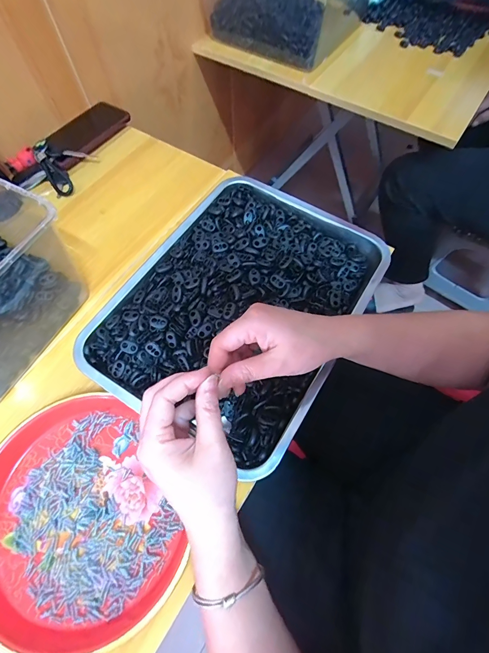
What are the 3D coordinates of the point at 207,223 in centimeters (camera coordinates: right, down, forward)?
(-5.3, -14.6, 46.2)

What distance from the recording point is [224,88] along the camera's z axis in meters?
1.068

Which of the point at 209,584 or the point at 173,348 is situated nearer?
the point at 209,584

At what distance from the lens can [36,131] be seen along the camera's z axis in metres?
0.622

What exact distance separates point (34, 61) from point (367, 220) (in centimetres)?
107.8

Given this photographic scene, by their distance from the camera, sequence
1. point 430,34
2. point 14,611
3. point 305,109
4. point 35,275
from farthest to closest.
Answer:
point 430,34, point 305,109, point 35,275, point 14,611

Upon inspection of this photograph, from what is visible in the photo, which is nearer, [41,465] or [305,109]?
[41,465]

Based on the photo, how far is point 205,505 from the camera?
0.735ft

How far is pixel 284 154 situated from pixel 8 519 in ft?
4.503

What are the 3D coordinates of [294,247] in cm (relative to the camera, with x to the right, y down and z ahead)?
(7.0, -11.1, 45.2)

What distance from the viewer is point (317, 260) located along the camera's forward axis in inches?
17.47

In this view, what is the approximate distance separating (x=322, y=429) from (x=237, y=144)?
122.9 cm

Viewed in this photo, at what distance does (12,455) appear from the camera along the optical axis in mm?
366

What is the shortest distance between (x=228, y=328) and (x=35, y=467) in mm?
276

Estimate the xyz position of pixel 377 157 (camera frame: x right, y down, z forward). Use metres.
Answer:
(0.597, -0.756, 1.453)

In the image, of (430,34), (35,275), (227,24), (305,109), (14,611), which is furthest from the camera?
(430,34)

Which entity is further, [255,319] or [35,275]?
[35,275]

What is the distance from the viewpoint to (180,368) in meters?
0.369

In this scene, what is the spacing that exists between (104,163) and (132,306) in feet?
1.177

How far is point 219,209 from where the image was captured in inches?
18.77

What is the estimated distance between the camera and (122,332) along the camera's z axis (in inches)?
15.10

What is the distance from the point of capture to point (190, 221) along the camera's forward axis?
46.4 cm

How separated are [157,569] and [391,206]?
0.887m
